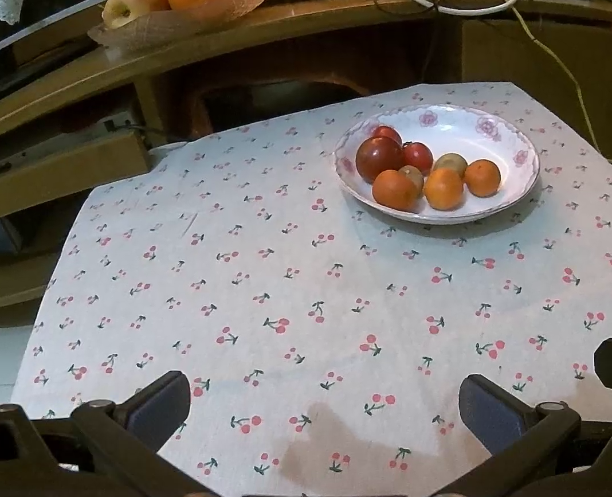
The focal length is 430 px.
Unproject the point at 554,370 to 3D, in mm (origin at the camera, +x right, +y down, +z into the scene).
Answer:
(151, 72, 219)

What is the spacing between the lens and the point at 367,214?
1.162 ft

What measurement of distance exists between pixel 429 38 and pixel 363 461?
1.814ft

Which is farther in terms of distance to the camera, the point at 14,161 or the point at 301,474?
the point at 14,161

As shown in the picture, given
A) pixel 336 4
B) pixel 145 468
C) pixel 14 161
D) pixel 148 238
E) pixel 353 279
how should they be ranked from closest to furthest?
1. pixel 145 468
2. pixel 353 279
3. pixel 148 238
4. pixel 336 4
5. pixel 14 161

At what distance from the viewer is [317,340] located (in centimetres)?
27.2

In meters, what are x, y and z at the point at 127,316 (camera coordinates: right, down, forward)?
(-0.141, 0.052, 0.314)

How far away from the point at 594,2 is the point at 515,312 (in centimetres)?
60.2

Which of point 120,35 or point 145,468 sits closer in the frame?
point 145,468

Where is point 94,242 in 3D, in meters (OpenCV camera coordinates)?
(-0.212, -0.008, 0.391)

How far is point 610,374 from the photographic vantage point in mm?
122

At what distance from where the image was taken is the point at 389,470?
20.0 cm

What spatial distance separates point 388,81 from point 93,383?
1.709 feet

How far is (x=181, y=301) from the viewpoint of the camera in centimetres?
31.7

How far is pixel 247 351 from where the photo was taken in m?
0.27

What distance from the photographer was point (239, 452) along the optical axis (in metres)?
0.22

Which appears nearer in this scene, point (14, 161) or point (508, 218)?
point (508, 218)

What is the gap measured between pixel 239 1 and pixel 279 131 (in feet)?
0.53

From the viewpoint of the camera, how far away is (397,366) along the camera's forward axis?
247 millimetres

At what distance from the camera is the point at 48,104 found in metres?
0.41

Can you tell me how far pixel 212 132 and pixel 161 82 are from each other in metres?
0.10

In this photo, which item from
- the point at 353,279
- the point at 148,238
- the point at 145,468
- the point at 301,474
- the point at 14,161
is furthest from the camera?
the point at 14,161

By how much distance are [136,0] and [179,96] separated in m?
0.17
